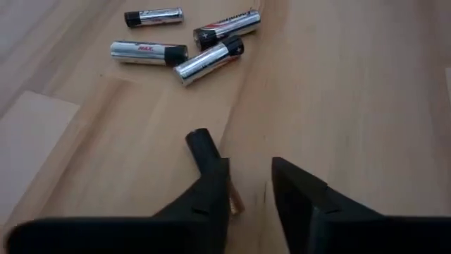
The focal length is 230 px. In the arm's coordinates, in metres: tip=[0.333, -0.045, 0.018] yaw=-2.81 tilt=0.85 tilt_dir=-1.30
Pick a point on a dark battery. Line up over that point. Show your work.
Dark battery: at (201, 141)
Spot straight below the gripper: (243, 180)
Offset right in the picture ≈ -0.023 m
Offset up in the picture ≈ 0.019 m
Picture right, in the arm's axes = (cos(yaw), sin(yaw)) = (cos(-2.81), sin(-2.81)) = (-0.946, -0.326)
Picture up, in the arm's axes = (-sin(yaw), cos(yaw)) = (0.326, -0.946)
Move = offset right × picture right + offset up × picture up = -0.023 × (-0.946, -0.326) + 0.019 × (0.326, -0.946) = (0.028, -0.010) m
New position = tip + move = (0.333, -0.045) + (0.028, -0.010) = (0.361, -0.055) m
Distance to move = √(0.028² + (-0.010)²) = 0.030 m
Lined up before the move (within 0.02 m)? 0.030 ≥ 0.02, so no
